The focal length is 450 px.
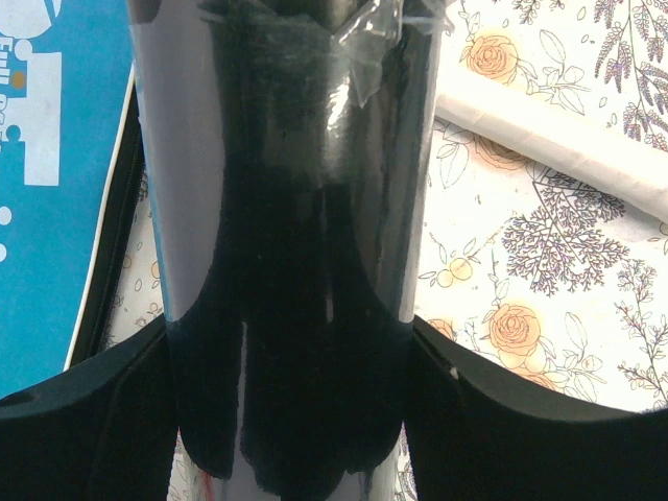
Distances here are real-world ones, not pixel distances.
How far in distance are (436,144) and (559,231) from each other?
0.080m

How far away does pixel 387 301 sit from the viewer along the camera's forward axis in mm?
96

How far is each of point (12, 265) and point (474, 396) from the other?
30.1cm

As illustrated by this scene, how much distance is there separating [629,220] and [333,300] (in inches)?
8.55

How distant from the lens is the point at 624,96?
0.241 m

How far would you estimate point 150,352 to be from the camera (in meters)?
0.099

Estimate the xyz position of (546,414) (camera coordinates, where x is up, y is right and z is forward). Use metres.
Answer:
(-0.023, 0.030, 0.065)

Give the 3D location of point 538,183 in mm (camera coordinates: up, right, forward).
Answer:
(36, 108, 248)

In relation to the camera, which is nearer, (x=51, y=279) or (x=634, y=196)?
(x=634, y=196)

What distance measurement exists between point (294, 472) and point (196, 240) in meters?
0.057

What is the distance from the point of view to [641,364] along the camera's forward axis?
9.48 inches

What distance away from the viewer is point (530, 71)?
24.8cm

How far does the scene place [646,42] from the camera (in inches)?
9.43

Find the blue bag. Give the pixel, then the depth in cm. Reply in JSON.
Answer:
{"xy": [12, 188], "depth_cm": 27.1}

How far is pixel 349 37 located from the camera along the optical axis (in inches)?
2.83

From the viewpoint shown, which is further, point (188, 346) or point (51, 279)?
point (51, 279)

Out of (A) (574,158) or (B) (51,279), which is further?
(B) (51,279)

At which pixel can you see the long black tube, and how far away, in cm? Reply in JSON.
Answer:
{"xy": [294, 209], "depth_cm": 8.0}

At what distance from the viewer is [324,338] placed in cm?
9.0
